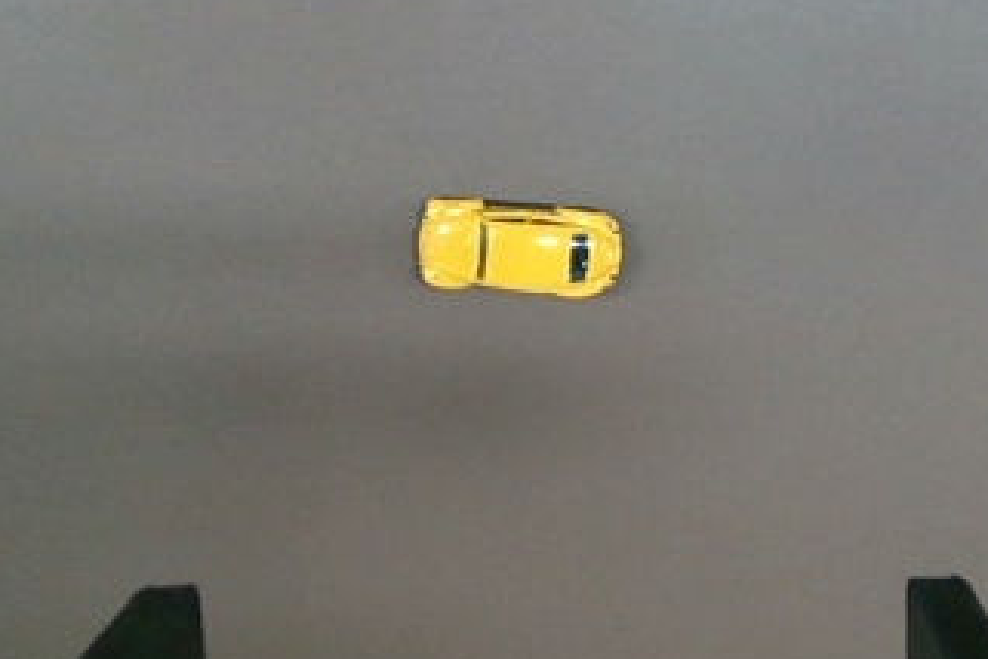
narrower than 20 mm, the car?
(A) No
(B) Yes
(A) No
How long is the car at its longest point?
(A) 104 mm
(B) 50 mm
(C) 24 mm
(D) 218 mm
(A) 104 mm
